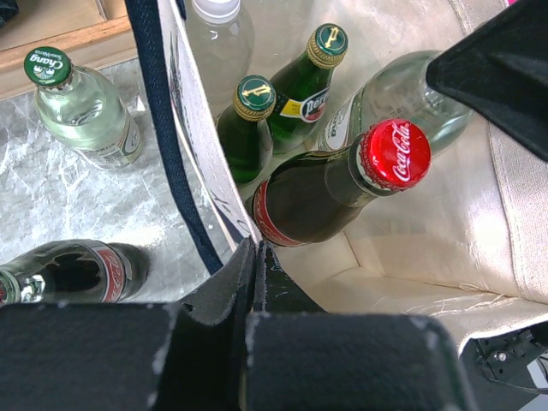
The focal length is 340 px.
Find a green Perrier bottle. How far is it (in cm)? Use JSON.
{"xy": [301, 83], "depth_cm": 27.5}
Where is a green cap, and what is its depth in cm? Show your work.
Pixel: (46, 64)
Endpoints: (47, 47), (47, 86)
Apparent size = 86 - 47 = 39 px
Real size ~ 2.5 cm
Depth = focal length * real size / apparent size = 340 * 2.5 / 39 = 21.8 cm
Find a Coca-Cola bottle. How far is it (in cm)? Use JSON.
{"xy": [317, 192], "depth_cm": 17.1}
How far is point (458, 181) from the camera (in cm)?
23.7
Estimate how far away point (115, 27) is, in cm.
34.2
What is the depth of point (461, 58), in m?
0.148
